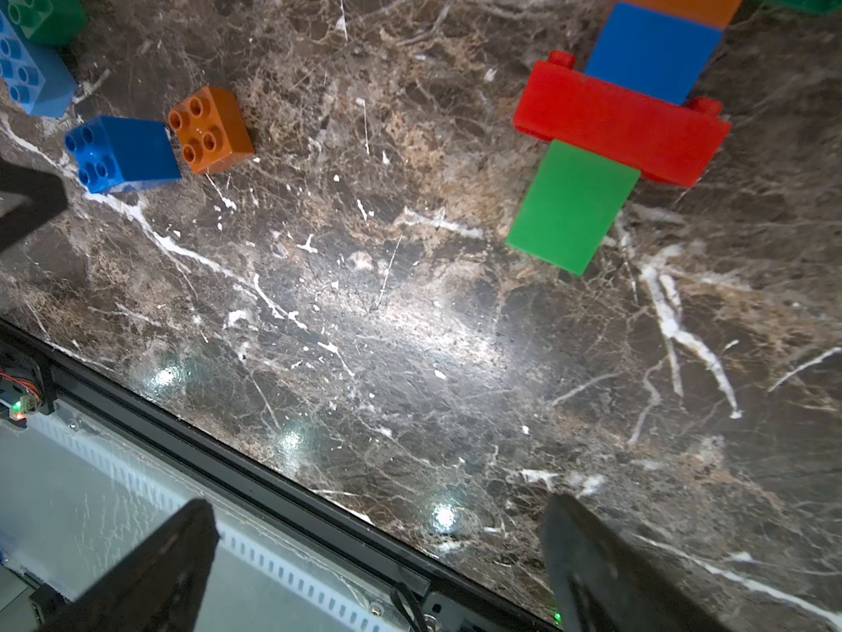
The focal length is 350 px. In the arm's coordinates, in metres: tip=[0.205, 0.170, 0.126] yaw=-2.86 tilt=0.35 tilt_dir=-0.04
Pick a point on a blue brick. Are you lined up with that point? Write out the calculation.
Blue brick: pixel (653, 49)
Spot straight below the gripper: (453, 336)
Gap right in the image ≈ 0.061 m
Gap up in the image ≈ 0.116 m
Image right, in the arm's axes = (cos(yaw), sin(yaw)) = (cos(-2.86), sin(-2.86)) = (-0.961, -0.278)
Image up, in the arm's axes = (-sin(yaw), cos(yaw)) = (0.278, -0.961)
Move = gap right × image right + gap up × image up = 0.061 × (-0.961, -0.278) + 0.116 × (0.278, -0.961) = (-0.026, -0.128) m
Target = tip + move = (0.205, 0.170) + (-0.026, -0.128) = (0.179, 0.042) m
Length of the move = √((-0.026)² + (-0.128)²) = 0.131 m
Lined up (within 0.02 m)? 0.131 ≥ 0.02, so no
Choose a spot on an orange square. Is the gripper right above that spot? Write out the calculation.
Orange square: pixel (204, 119)
Spot straight below the gripper: (453, 336)
Gap right in the image ≈ -0.134 m
Gap up in the image ≈ 0.104 m
Image right, in the arm's axes = (cos(yaw), sin(yaw)) = (cos(-2.86), sin(-2.86)) = (-0.961, -0.278)
Image up, in the arm's axes = (-sin(yaw), cos(yaw)) = (0.278, -0.961)
Move = gap right × image right + gap up × image up = -0.134 × (-0.961, -0.278) + 0.104 × (0.278, -0.961) = (0.158, -0.063) m
Target = tip + move = (0.205, 0.170) + (0.158, -0.063) = (0.363, 0.107) m
Length of the move = √(0.158² + (-0.063)²) = 0.170 m
Lined up (within 0.02 m)? 0.170 ≥ 0.02, so no
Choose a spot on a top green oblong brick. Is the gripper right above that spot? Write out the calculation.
Top green oblong brick: pixel (50, 20)
Spot straight below the gripper: (453, 336)
Gap right in the image ≈ -0.238 m
Gap up in the image ≈ 0.156 m
Image right, in the arm's axes = (cos(yaw), sin(yaw)) = (cos(-2.86), sin(-2.86)) = (-0.961, -0.278)
Image up, in the arm's axes = (-sin(yaw), cos(yaw)) = (0.278, -0.961)
Move = gap right × image right + gap up × image up = -0.238 × (-0.961, -0.278) + 0.156 × (0.278, -0.961) = (0.272, -0.084) m
Target = tip + move = (0.205, 0.170) + (0.272, -0.084) = (0.477, 0.086) m
Length of the move = √(0.272² + (-0.084)²) = 0.285 m
Lined up (within 0.02 m)? 0.285 ≥ 0.02, so no
